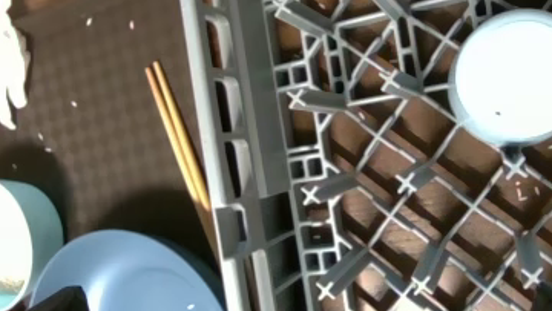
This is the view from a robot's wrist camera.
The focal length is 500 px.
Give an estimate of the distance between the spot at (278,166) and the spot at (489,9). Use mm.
170 millimeters
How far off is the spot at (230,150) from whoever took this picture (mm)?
315 millimeters
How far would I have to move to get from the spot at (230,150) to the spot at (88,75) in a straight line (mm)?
204 millimeters
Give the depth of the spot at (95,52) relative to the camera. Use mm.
446 millimeters
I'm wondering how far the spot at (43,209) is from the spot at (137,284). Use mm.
110 millimeters
